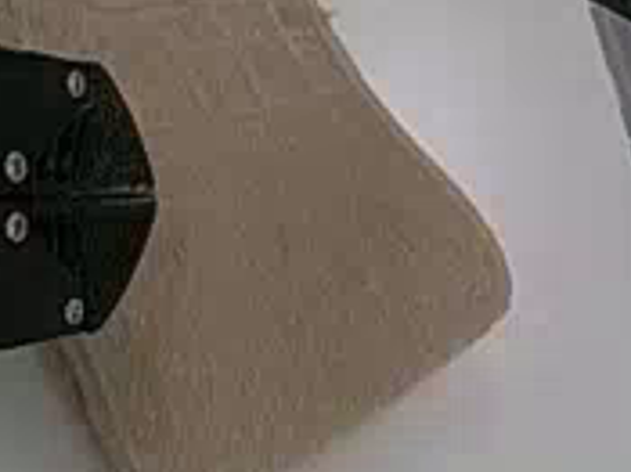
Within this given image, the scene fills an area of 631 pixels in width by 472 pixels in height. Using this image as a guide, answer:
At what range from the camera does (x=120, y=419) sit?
26.6 centimetres

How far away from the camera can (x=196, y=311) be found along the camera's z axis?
28.7 cm

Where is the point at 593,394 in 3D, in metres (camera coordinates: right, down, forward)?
(0.147, 0.084, 0.402)

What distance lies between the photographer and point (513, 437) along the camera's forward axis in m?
0.363

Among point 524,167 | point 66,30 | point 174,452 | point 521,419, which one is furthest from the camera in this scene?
point 524,167

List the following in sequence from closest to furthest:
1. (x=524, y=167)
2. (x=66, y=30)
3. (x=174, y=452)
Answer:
(x=174, y=452), (x=66, y=30), (x=524, y=167)

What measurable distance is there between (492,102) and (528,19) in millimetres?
113

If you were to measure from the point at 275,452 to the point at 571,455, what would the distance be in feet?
0.561

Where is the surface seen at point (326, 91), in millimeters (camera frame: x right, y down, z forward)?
(6, -67, 361)

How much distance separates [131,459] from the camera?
0.264 meters

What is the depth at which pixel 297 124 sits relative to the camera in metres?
0.344

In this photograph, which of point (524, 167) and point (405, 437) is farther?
point (524, 167)

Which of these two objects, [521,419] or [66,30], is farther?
[521,419]

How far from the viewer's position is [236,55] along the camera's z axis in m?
0.346

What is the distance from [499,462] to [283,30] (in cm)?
22.2

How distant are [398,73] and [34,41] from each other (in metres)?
0.207

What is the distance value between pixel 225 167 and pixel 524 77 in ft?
0.897

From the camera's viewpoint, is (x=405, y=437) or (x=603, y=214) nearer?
(x=405, y=437)

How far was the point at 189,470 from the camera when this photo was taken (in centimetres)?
26.9

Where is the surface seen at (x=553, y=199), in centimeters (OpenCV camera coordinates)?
(14.5, -2.2, 46.3)

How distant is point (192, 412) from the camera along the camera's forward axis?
0.899 feet

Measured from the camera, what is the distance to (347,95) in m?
0.366

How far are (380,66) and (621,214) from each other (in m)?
0.193
